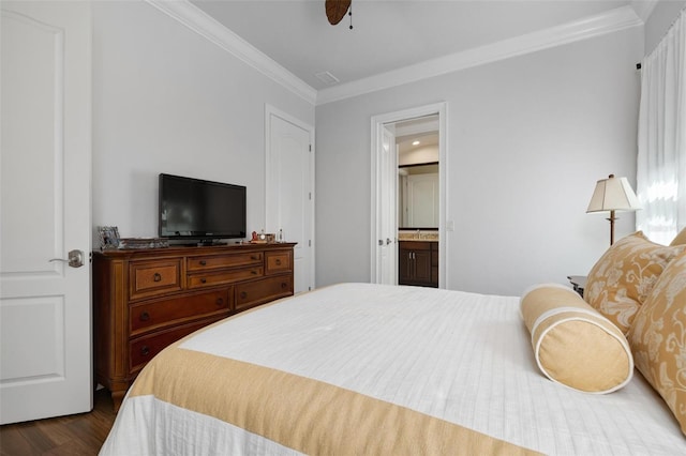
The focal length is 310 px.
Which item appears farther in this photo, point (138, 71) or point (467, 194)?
point (467, 194)

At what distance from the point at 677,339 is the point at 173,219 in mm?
2619

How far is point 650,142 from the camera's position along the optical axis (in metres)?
2.29

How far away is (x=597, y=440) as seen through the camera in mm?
548

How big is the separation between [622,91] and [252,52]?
3.41 meters

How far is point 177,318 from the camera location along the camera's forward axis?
2.08 m

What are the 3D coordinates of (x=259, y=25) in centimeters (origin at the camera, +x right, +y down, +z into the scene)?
(-75, -184, 283)

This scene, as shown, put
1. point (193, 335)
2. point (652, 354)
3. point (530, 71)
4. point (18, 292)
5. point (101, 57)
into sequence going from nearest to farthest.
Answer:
point (652, 354) < point (193, 335) < point (18, 292) < point (101, 57) < point (530, 71)

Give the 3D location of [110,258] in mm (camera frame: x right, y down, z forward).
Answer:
(-1318, 173, 1769)

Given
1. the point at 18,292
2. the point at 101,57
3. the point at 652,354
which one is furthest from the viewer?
the point at 101,57

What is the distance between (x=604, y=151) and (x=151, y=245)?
145 inches

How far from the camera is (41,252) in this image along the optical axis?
175cm

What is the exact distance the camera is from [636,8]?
2504 mm

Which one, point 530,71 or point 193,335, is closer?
point 193,335

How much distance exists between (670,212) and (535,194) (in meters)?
1.03

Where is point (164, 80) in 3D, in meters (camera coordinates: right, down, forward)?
(-1.43, -1.18, 2.49)

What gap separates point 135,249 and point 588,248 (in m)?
3.54

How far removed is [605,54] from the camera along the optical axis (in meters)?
2.72

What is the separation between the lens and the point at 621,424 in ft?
1.93

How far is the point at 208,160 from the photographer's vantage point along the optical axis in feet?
9.30

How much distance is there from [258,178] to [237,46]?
128 cm

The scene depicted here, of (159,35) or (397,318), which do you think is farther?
(159,35)

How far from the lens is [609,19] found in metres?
2.66
